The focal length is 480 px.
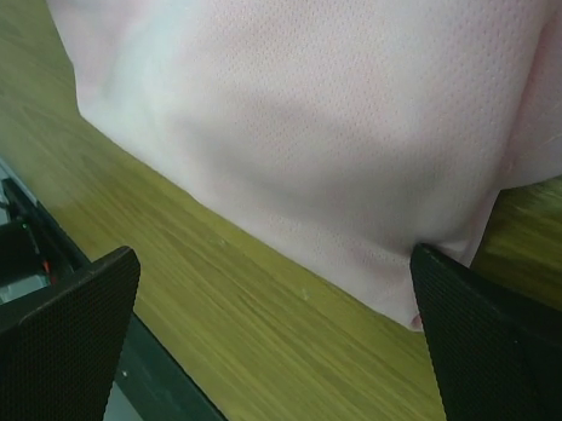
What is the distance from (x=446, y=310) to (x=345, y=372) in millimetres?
97

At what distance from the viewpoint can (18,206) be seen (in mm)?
531

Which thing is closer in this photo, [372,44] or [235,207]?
[372,44]

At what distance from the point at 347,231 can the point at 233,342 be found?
0.15m

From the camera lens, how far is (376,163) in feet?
0.39

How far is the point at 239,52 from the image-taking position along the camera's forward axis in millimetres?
138

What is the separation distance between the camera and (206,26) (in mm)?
144

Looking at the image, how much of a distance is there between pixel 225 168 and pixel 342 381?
0.355ft

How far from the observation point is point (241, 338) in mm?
262

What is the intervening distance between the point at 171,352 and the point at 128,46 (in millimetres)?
230

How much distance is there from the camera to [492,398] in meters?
0.09

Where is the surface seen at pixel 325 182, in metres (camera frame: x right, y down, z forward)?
(0.013, -0.008, 0.134)

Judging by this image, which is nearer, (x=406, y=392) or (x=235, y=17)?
(x=235, y=17)

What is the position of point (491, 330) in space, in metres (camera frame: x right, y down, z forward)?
(0.040, 0.023, 0.090)

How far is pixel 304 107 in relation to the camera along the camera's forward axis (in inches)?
5.02

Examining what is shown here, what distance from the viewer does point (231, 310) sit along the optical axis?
0.851 ft

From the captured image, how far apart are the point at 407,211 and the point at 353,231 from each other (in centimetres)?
2.3

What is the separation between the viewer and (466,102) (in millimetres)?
100

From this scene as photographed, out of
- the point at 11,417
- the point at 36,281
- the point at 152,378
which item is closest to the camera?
the point at 11,417

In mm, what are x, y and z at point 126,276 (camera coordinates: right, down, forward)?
(-45, 19, 140)

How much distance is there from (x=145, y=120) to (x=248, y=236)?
0.07 meters

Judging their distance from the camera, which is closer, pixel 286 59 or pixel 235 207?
pixel 286 59

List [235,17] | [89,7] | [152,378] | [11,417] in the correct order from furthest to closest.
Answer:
1. [152,378]
2. [89,7]
3. [235,17]
4. [11,417]
